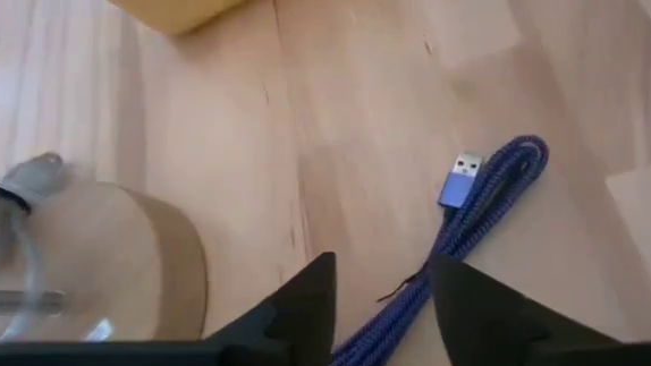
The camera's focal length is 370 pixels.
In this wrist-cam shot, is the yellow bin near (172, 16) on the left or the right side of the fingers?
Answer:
left
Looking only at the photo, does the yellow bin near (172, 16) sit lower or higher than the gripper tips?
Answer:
higher
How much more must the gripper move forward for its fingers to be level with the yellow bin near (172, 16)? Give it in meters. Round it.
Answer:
0.18
